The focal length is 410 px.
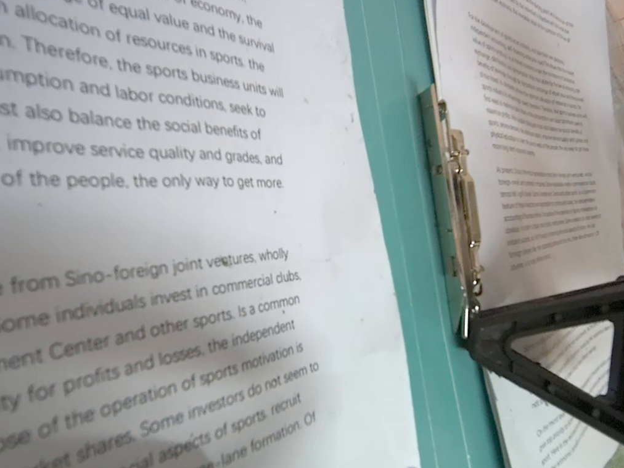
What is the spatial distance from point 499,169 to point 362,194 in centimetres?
10.3

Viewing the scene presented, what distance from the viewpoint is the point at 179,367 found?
9.3 cm

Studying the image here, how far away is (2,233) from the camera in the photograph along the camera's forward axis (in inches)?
3.04

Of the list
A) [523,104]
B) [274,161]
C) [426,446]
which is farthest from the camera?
[523,104]

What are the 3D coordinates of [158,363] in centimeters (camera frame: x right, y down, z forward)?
(-3.4, 2.7, 9.0)

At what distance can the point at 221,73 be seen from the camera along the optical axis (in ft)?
0.376

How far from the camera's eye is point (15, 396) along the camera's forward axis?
0.074m

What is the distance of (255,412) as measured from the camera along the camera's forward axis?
103mm

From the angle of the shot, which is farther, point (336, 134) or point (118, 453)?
point (336, 134)

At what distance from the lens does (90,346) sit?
0.083 meters

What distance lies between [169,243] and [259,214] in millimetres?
27

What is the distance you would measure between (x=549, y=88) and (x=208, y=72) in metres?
0.243

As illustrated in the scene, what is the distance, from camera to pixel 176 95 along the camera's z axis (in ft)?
0.344

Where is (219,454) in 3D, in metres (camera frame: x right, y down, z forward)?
(-0.022, 0.049, 0.096)

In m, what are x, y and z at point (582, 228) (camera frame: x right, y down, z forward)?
(0.175, -0.003, 0.267)

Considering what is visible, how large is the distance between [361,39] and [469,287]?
101mm

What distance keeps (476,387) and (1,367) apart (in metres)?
0.163

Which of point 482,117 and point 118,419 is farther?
point 482,117

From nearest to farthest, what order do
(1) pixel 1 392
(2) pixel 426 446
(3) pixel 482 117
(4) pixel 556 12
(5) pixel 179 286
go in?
(1) pixel 1 392 → (5) pixel 179 286 → (2) pixel 426 446 → (3) pixel 482 117 → (4) pixel 556 12

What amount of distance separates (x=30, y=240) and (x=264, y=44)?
0.082 meters

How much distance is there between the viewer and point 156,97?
0.101 m

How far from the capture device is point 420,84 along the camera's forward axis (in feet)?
0.592

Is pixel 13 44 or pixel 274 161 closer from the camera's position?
pixel 13 44
